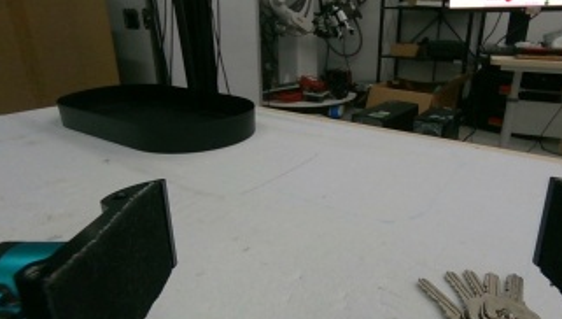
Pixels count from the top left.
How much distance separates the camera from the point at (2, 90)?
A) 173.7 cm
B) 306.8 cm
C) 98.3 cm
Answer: A
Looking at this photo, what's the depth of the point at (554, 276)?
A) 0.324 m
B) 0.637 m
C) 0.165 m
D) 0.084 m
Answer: D
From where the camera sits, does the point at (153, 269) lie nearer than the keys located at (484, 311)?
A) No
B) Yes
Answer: B
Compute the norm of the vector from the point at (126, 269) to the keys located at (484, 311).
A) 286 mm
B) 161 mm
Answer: B
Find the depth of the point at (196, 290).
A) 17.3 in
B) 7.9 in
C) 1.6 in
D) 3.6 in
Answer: B
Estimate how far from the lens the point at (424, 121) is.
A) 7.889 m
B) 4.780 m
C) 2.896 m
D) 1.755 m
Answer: D
